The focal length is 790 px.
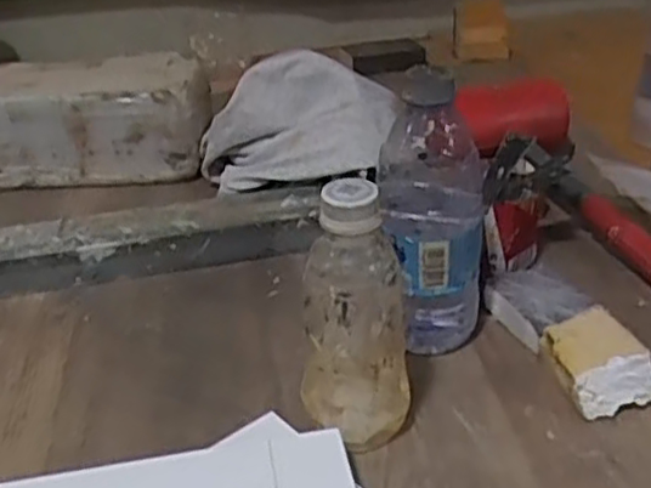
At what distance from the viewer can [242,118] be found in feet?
2.503

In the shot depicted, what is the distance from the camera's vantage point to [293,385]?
1.725 ft

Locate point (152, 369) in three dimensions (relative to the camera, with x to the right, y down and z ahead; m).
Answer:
(-0.124, 0.090, 0.564)

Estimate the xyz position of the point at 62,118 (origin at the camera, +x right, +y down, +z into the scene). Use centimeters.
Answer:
(-26.4, -12.6, 78.9)

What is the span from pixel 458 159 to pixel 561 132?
0.372 m

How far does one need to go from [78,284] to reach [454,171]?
1.108ft

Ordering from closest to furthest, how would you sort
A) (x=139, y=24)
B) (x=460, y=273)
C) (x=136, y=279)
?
(x=460, y=273), (x=136, y=279), (x=139, y=24)

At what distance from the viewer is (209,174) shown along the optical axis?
2.640 ft

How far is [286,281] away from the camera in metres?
0.639

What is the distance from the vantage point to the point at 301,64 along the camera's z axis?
0.764 m

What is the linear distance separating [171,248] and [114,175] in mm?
194

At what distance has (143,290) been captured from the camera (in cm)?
64.9

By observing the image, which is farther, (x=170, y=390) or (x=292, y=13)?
(x=292, y=13)

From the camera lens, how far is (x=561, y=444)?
0.480 metres

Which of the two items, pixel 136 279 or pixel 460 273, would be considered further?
pixel 136 279

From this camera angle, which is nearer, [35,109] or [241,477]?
[241,477]

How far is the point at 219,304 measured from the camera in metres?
0.632

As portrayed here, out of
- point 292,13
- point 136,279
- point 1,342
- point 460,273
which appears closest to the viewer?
point 460,273

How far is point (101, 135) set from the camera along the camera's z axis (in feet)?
2.612

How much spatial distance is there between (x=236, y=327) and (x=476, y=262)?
0.191 metres

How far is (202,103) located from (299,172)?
0.581ft

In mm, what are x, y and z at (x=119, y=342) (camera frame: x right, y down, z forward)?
(-154, 74, 589)

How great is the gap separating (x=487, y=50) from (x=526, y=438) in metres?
0.802
